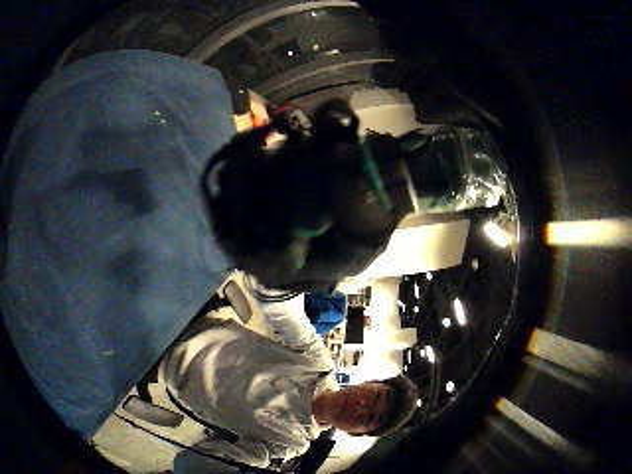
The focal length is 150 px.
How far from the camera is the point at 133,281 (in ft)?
0.620

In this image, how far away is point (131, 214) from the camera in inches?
7.74
